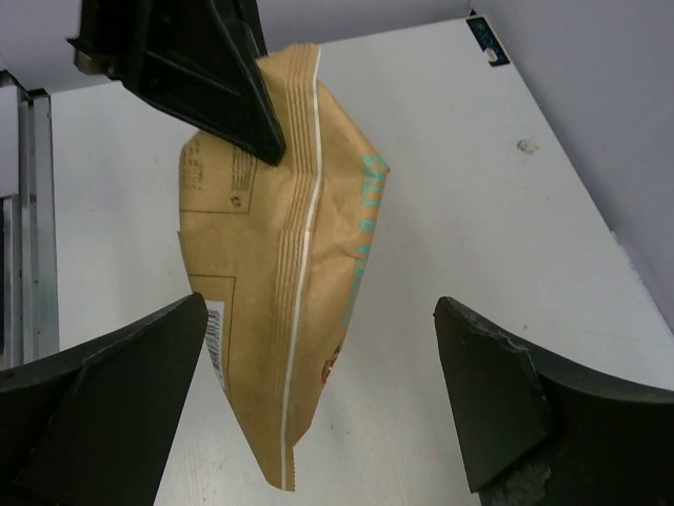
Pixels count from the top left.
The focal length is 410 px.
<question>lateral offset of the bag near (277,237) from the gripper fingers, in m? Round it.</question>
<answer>left: 0.02 m</answer>
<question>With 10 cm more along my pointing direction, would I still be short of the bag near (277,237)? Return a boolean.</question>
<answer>false</answer>
